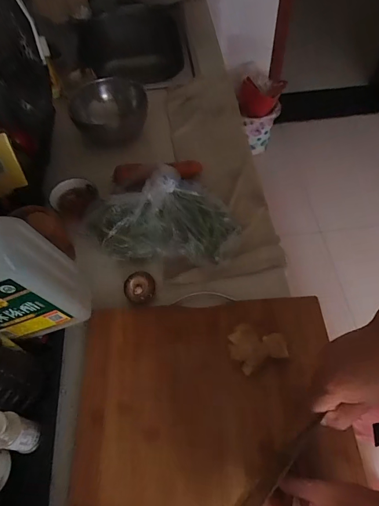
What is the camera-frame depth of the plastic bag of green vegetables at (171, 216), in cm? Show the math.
Opposite edges: (84, 223), (235, 224)
True span across the line of sight: about 26.7 cm
Apparent span = sqrt((235 - 84)^2 + (224 - 223)^2) = 151 px
Focal length: about 350 px
Depth = focal length * true span / apparent span = 350 * 26.7 / 151 = 61.9 cm
